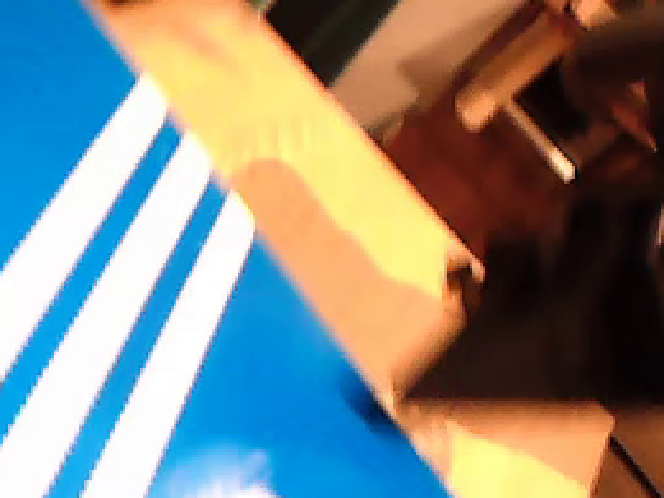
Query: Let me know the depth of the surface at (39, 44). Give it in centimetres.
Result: 36 centimetres.
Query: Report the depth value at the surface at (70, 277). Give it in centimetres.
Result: I'd say 31 centimetres.
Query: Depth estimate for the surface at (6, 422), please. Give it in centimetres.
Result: Around 26 centimetres.
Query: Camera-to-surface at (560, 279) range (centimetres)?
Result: Roughly 36 centimetres from the viewpoint.
